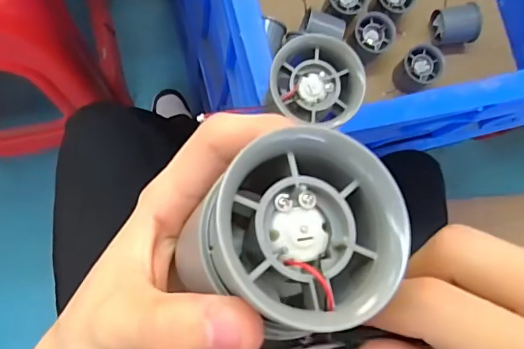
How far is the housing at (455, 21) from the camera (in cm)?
68.3
